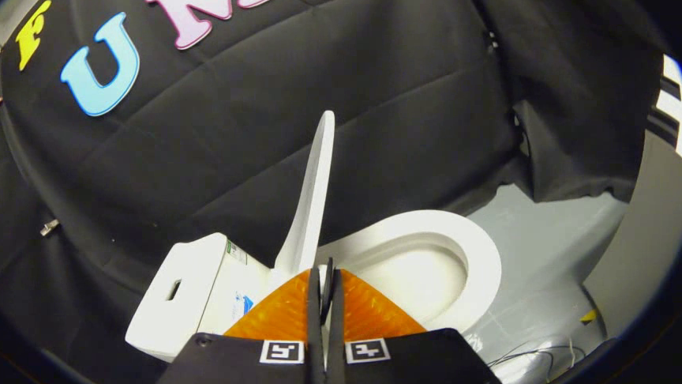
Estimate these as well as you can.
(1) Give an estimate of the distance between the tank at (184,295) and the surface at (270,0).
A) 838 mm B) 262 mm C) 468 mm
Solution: A)
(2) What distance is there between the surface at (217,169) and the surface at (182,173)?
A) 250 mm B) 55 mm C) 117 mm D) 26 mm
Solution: C)
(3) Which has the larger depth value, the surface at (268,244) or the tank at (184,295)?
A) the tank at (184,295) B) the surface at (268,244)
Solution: B)
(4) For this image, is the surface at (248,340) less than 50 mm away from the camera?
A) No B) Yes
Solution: A)
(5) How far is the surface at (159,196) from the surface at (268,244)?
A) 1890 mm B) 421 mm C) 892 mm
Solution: B)
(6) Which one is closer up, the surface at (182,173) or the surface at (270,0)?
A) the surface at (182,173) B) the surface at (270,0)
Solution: B)
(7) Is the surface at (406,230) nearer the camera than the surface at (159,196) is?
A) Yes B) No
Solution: A)
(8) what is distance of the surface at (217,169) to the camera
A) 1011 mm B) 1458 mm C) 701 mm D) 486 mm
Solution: C)
